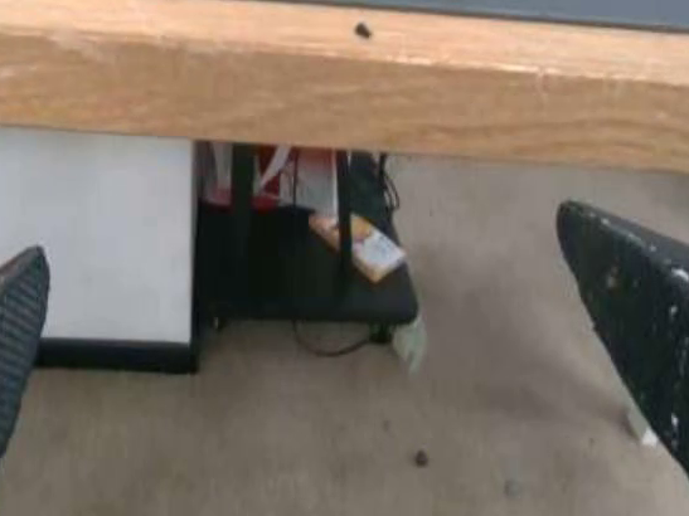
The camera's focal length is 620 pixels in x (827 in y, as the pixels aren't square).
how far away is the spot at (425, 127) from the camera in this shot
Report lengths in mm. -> Roughly 166 millimetres.
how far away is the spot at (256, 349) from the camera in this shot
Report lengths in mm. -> Roughly 1185 millimetres.
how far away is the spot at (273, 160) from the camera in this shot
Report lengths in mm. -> Roughly 1304 millimetres.
